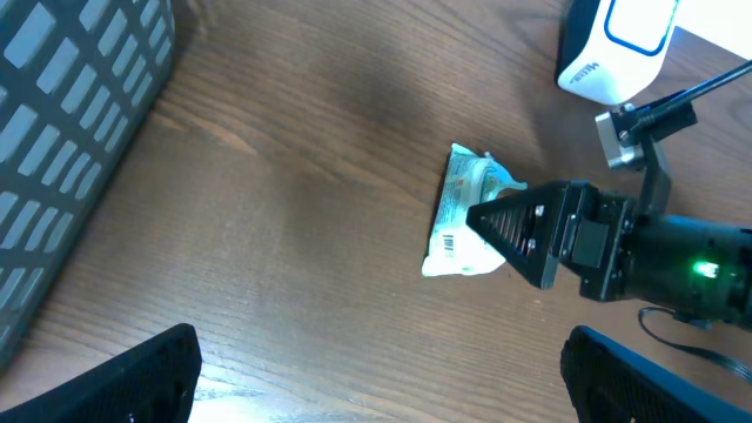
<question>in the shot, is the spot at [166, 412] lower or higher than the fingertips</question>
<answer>lower</answer>
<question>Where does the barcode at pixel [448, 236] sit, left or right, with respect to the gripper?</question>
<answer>right</answer>
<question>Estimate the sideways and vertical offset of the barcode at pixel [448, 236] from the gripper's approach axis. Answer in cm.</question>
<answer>6.1 centimeters right, 9.6 centimeters down</answer>
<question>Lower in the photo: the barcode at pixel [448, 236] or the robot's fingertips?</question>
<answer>the robot's fingertips</answer>
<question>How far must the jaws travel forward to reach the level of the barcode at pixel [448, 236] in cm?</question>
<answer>approx. 22.3 centimeters</answer>
